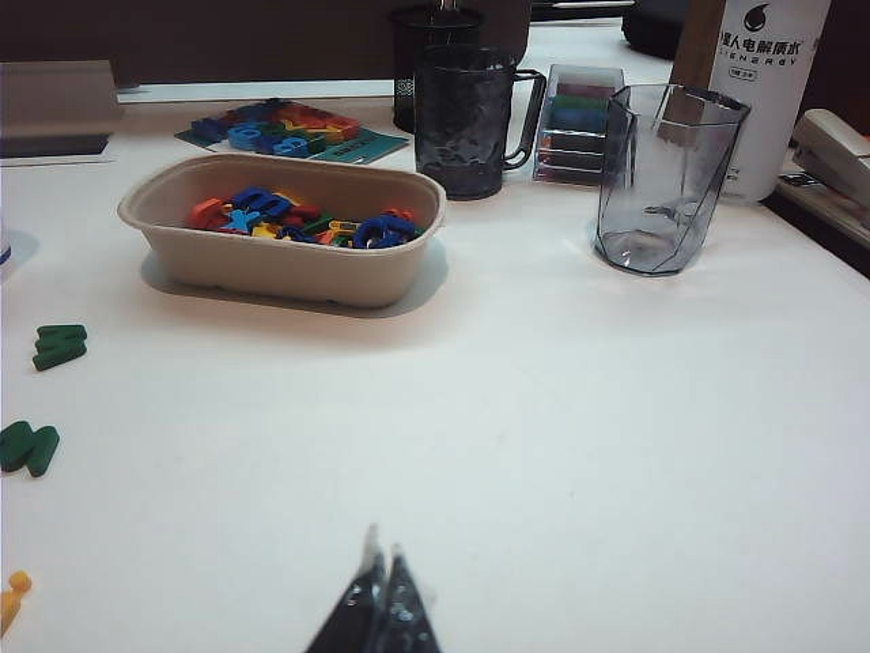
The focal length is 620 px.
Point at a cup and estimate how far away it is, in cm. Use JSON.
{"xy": [672, 132], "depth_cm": 34.7}
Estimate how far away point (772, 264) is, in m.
0.420
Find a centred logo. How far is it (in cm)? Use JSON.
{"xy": [753, 21], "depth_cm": 42.2}
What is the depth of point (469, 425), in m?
0.292
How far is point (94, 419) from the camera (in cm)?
28.7
